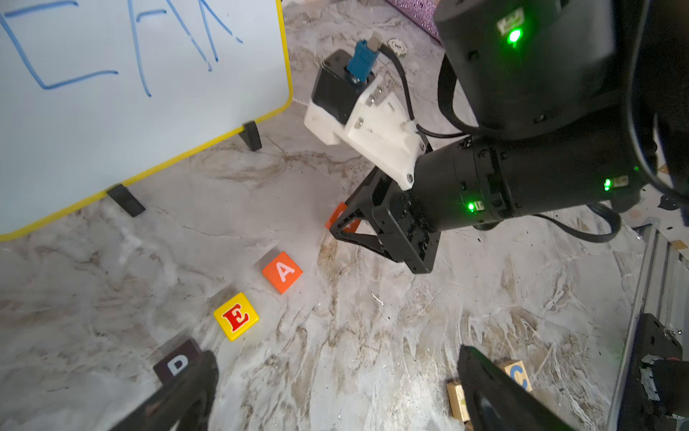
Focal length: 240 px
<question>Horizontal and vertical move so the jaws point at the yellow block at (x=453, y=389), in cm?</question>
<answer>11.8 centimetres to the right and 17.2 centimetres down to line up with the yellow block at (x=453, y=389).</answer>
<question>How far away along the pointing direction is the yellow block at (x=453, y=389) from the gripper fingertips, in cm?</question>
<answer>9.1 centimetres in the pointing direction.</answer>
